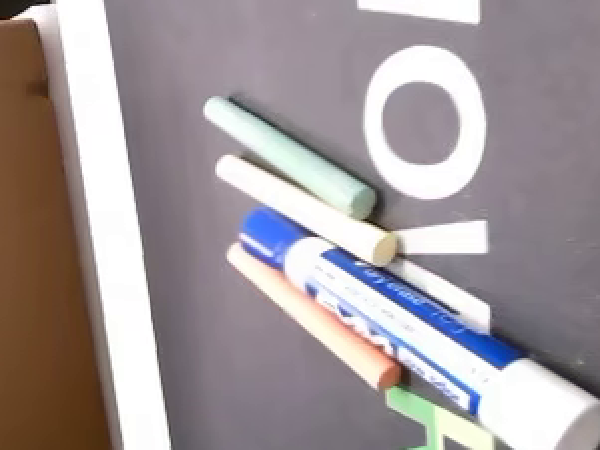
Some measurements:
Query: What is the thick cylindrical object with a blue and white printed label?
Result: A dry-erase marker
Query: Camera-to-point at (188, 38) range in mm?
Result: 267 millimetres
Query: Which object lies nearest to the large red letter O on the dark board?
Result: The letter O is white, not red.
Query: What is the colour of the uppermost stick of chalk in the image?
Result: Pale green
Query: I need to know if the point at (226, 263) is closer than 600 millimetres to the camera.
Result: Yes
Query: distance camera the point at (102, 218)
In mm, please.
Result: 395 millimetres
Query: From the camera's viewpoint, is the blue marker at (425, 343) closer in than the point at (226, 158)?
Result: Yes
